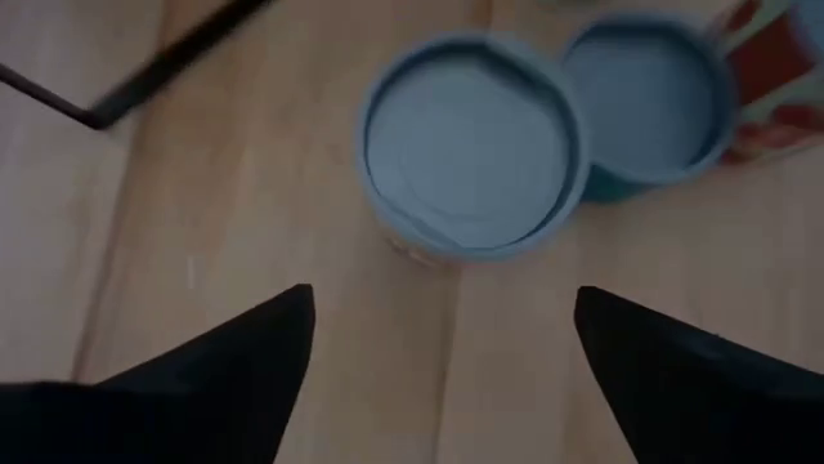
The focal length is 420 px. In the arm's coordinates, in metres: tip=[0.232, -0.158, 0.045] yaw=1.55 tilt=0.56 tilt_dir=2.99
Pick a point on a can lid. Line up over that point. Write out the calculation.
Can lid: at (470, 146)
Going straight down, the gripper lands at: (433, 312)
Offset right in the picture ~ 0.004 m
Offset up in the picture ~ 0.043 m
Picture right, in the arm's axes = (cos(yaw), sin(yaw)) = (cos(1.55), sin(1.55)) = (0.021, 1.000)
Picture up, in the arm's axes = (-sin(yaw), cos(yaw)) = (-1.000, 0.021)
Move = offset right * picture right + offset up * picture up = 0.004 * (0.021, 1.000) + 0.043 * (-1.000, 0.021) = (-0.043, 0.005) m
New position = tip + move = (0.232, -0.158) + (-0.043, 0.005) = (0.189, -0.153) m
Length of the move = sqrt((-0.043)**2 + 0.005**2) = 0.043 m
Already lined up (within 0.02 m)? 0.043 >= 0.02, so no
